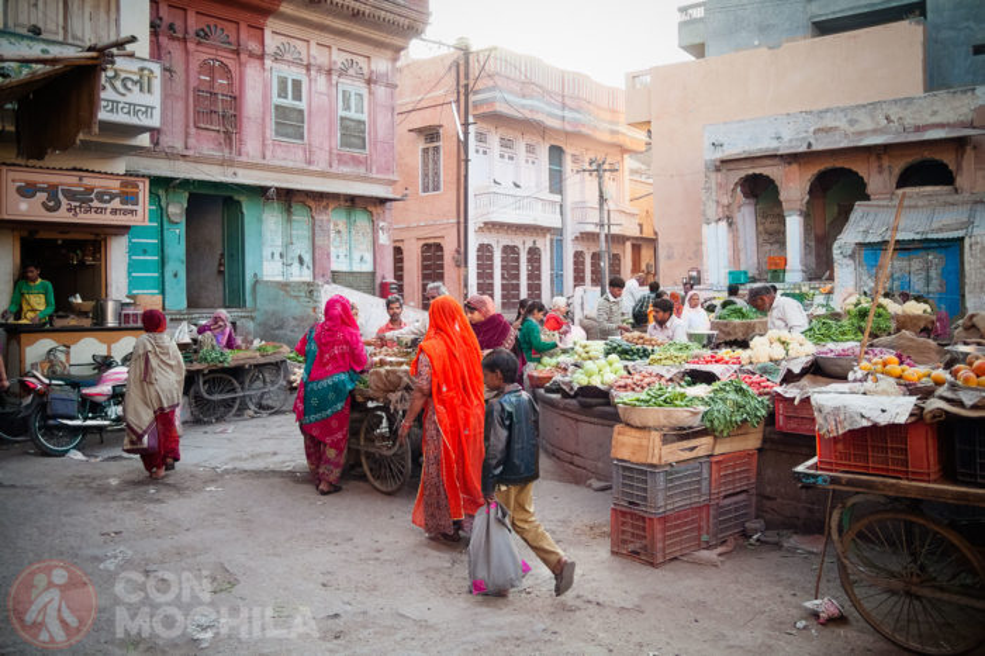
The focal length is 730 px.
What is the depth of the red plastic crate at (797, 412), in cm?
537.1
